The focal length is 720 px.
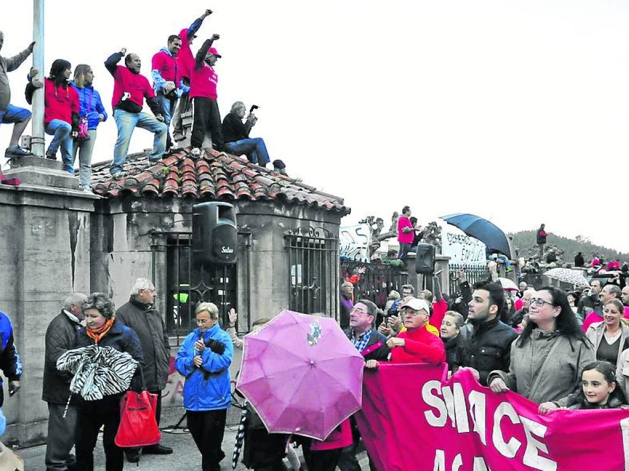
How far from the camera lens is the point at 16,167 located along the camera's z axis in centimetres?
910

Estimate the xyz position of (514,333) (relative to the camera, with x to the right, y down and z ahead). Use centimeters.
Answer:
(175, 86, 629)

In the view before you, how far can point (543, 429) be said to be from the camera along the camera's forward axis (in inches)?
213

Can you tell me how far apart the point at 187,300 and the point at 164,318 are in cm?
41

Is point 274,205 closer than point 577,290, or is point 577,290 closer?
point 274,205

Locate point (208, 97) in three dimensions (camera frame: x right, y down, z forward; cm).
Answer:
(-191, -250, 1316)

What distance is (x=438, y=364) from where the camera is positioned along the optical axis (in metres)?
6.40

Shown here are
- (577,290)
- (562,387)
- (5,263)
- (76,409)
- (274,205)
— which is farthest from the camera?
(577,290)

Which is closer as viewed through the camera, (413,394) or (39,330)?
(413,394)

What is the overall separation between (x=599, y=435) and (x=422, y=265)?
10.00 metres

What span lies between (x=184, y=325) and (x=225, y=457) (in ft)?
9.72

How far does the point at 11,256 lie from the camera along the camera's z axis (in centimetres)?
869

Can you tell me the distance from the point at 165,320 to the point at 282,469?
448 cm

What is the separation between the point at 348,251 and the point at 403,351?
15.6 m

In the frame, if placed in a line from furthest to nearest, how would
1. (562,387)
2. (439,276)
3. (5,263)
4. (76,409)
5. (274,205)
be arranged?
(439,276) > (274,205) > (5,263) > (76,409) > (562,387)

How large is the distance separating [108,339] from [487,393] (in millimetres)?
3371

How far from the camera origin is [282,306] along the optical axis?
11.1 metres

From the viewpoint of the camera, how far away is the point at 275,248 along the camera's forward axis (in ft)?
36.4

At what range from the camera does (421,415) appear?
21.0 ft

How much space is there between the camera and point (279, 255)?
1112cm

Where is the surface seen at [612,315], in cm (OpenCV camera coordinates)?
(288, 78, 690)

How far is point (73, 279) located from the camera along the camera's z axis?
9.42m

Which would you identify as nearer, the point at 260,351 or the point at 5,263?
the point at 260,351
